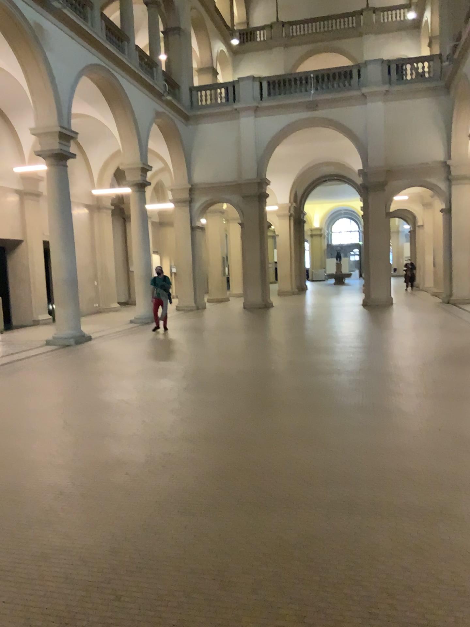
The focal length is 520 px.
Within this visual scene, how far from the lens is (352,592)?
2438 millimetres

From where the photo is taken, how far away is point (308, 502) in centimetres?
336

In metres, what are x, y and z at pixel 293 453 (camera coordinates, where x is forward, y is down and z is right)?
(4.24, 1.19, 0.49)

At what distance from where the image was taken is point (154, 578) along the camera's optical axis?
2.62 meters

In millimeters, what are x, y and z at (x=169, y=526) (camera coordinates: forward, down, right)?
(3119, 1314, -389)

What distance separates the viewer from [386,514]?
3.16m

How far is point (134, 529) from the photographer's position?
3109 mm

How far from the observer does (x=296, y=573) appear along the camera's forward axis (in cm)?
260

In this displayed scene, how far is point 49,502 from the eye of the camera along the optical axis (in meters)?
3.53

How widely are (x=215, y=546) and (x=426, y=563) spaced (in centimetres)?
110

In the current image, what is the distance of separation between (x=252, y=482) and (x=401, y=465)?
114 centimetres

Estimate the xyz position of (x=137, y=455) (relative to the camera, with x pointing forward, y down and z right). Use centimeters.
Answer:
(434, 124, -80)

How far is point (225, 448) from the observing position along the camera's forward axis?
4.41 meters

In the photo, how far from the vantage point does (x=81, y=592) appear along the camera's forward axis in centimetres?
253
